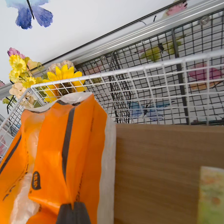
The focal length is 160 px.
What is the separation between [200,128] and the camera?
17.5 centimetres

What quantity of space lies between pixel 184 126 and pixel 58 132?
12.8cm

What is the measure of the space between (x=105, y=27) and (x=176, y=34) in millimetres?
138

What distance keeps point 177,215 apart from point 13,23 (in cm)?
47.1

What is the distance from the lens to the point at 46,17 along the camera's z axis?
36.5cm

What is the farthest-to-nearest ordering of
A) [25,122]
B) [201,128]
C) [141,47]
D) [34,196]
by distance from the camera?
[141,47], [201,128], [25,122], [34,196]

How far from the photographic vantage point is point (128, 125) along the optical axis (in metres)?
0.201

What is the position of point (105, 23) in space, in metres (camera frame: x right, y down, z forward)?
(-0.018, -0.177, 0.372)

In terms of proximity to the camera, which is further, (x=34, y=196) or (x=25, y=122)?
(x=25, y=122)

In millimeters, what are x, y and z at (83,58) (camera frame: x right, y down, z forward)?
(-69, -116, 385)

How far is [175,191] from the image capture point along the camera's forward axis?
0.144 meters

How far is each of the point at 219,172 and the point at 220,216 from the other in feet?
0.095

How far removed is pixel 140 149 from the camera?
0.577 feet

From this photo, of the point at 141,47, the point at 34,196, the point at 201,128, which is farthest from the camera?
the point at 141,47

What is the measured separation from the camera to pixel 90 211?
100mm

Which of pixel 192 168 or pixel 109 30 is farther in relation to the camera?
pixel 109 30

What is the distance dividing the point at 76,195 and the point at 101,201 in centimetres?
3.1

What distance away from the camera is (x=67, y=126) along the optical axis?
0.104 metres

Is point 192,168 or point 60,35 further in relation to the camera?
point 60,35

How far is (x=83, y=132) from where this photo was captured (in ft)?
0.369

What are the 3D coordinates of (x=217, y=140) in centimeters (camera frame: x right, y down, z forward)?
(8.3, 2.3, 16.3)

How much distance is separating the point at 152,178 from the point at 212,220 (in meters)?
0.043

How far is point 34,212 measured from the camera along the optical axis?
0.083m
